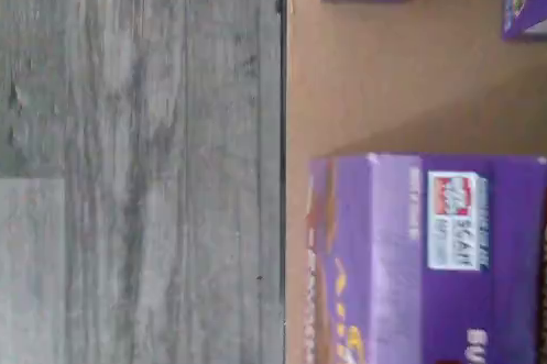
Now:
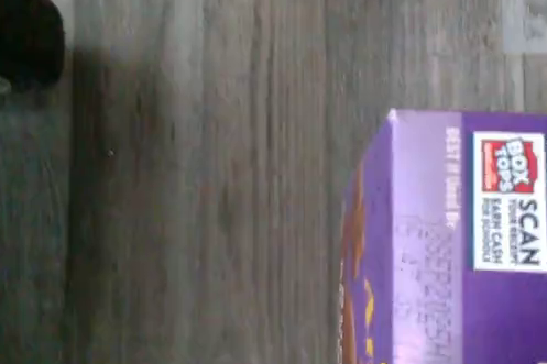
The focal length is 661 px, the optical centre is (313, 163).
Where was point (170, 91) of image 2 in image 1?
out of view
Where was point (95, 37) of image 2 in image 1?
out of view
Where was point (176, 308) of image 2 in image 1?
out of view
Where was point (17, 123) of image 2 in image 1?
out of view
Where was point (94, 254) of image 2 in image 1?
out of view
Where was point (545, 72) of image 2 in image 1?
out of view
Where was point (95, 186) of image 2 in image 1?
out of view
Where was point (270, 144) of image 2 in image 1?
out of view
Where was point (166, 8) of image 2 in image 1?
out of view
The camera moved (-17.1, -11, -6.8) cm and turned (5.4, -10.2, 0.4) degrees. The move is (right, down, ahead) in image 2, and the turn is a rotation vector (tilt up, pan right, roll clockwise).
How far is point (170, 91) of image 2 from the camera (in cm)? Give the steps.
Match in image 1: out of view, so can't triangulate
Depth ≈ 54.9 cm
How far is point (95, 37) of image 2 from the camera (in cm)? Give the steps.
Match in image 1: out of view, so can't triangulate
Depth ≈ 55.8 cm
